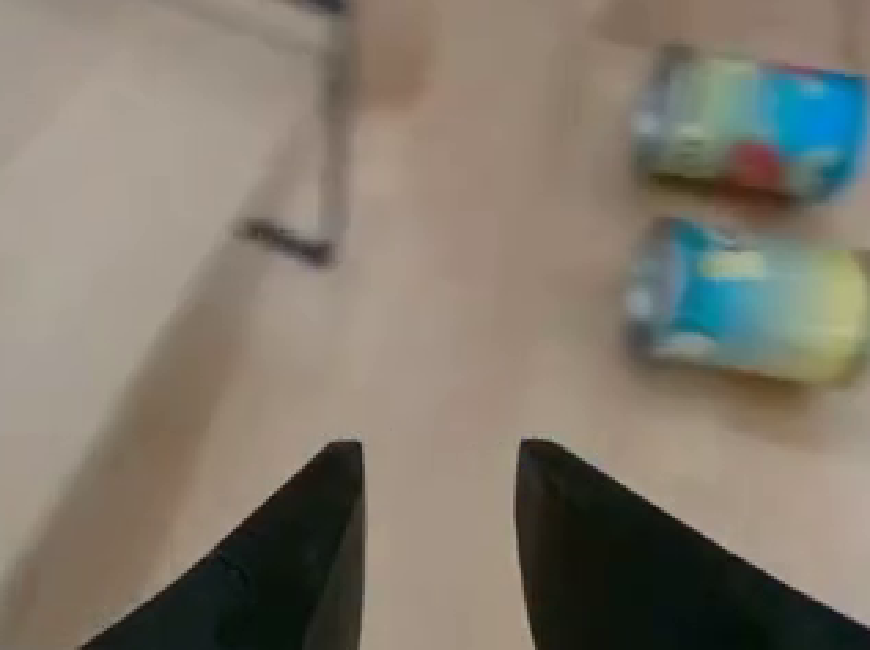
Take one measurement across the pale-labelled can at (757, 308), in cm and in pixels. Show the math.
True size: about 6.2 cm
Edge pixels: (747, 371), (770, 236)
Size in the image = sqrt((770 - 747)^2 + (371 - 236)^2) = 137 px
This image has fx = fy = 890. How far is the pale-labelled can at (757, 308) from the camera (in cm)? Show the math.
Distance = focal length * true size / size in the image = 890 * 6.2 / 137 = 40.3 cm
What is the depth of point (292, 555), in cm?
7.4
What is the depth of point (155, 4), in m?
0.33
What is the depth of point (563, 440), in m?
0.42
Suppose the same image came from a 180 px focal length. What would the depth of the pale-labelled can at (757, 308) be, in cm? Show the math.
Distance = focal length * true size / size in the image = 180 * 6.2 / 137 = 8.1 cm
